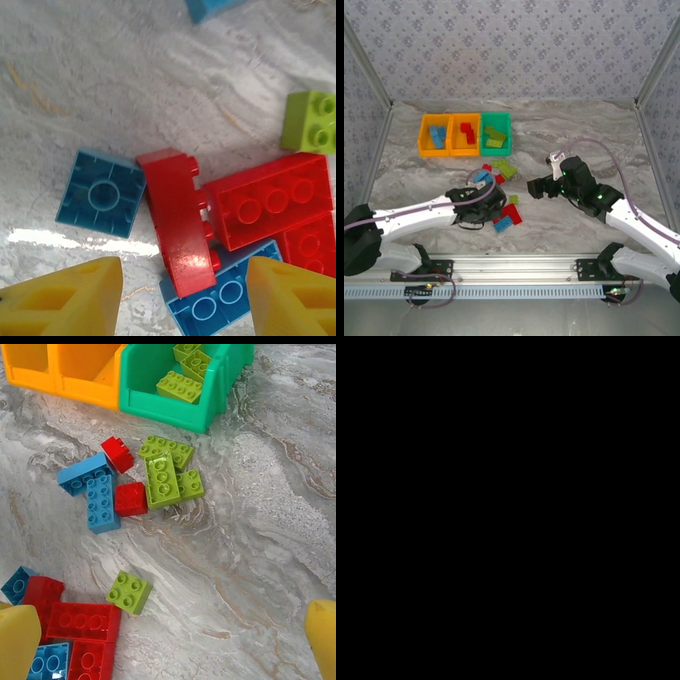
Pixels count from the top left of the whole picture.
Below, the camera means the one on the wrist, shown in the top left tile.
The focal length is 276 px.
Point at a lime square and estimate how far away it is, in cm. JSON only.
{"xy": [321, 123], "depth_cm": 14.3}
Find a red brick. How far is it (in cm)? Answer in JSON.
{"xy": [177, 220], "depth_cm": 11.7}
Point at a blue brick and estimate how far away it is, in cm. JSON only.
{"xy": [223, 297], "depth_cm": 14.1}
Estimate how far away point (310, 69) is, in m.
0.16
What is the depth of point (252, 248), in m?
0.14
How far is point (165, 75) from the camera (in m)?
0.14
